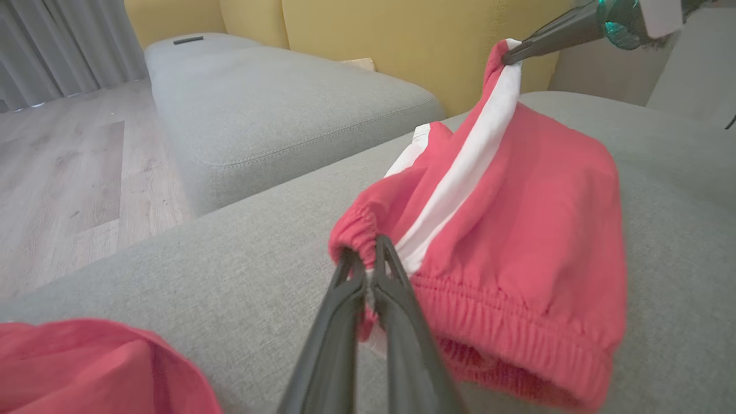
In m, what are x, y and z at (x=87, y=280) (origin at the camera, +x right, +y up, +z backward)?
(-0.231, -0.050, -0.220)

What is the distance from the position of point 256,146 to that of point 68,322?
372 millimetres

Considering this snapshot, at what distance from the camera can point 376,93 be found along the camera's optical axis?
59.7cm

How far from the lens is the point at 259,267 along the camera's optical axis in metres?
0.204

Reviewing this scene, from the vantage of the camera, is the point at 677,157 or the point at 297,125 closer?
the point at 677,157

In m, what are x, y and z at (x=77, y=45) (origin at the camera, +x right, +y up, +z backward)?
(-2.540, 1.527, -2.279)

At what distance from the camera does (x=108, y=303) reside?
0.636 ft

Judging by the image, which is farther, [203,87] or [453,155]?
[203,87]

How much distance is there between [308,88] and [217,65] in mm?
477

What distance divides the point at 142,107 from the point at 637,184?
98.69 inches

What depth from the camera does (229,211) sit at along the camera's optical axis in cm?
28.2

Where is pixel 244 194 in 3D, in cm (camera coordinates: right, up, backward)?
(-19.7, 4.0, -44.5)

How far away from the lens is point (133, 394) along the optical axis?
3.77 inches

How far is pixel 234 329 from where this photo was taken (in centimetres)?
16.4

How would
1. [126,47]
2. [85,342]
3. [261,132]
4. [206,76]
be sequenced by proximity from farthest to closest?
[126,47] → [206,76] → [261,132] → [85,342]

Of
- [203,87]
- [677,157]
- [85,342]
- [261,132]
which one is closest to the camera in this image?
[85,342]

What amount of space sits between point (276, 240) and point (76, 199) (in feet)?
4.222

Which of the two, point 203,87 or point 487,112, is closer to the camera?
point 487,112

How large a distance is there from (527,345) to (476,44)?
2.175 ft

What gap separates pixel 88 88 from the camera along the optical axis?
2.462 metres

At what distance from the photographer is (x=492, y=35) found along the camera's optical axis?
1.823ft

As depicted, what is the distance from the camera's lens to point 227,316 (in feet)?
0.563

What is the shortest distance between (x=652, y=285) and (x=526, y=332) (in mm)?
150
